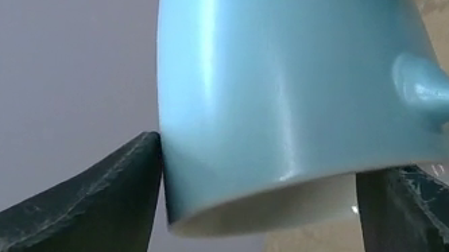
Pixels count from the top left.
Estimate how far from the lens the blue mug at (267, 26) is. 11.9 centimeters.
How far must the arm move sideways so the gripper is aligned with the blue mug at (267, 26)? 0.4 centimeters right.
